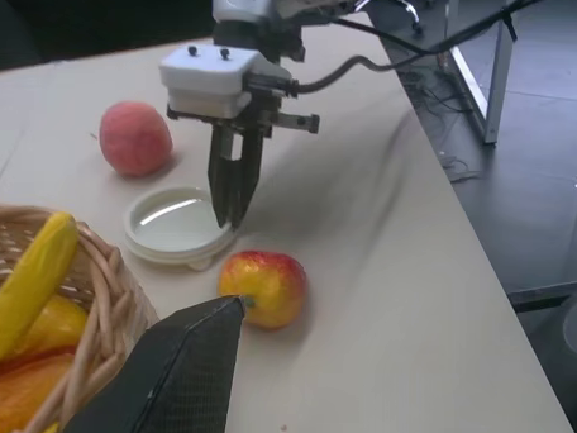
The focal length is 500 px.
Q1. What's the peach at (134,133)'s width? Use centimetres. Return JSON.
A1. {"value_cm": 6.0}

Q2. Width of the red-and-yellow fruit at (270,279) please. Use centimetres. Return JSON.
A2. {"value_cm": 5.4}

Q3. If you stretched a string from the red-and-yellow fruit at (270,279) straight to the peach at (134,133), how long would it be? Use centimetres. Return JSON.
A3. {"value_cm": 23.3}

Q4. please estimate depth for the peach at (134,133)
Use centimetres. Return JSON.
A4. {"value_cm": 44.2}

